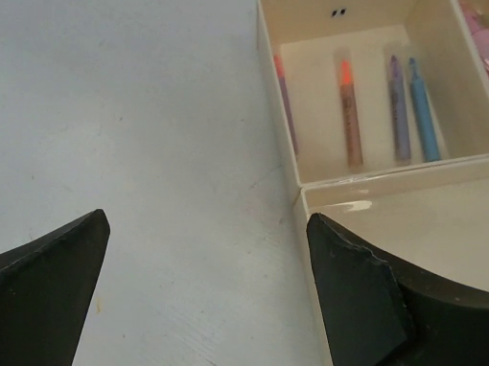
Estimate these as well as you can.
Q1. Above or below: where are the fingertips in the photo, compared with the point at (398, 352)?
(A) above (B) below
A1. A

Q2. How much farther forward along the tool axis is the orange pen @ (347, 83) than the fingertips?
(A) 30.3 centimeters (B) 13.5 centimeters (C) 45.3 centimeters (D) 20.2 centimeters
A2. D

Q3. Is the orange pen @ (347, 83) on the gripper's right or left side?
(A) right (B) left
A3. A

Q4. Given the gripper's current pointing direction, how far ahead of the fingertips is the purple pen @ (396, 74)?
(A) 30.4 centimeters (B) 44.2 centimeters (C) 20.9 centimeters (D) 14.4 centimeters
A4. C

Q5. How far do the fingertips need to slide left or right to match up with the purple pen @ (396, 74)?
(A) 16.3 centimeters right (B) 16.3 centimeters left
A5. A

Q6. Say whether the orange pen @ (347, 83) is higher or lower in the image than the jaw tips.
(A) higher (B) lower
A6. A

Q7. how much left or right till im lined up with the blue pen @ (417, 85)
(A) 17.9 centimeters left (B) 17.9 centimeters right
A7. B

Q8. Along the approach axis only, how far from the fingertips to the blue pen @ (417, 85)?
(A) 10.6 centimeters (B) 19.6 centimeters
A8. B

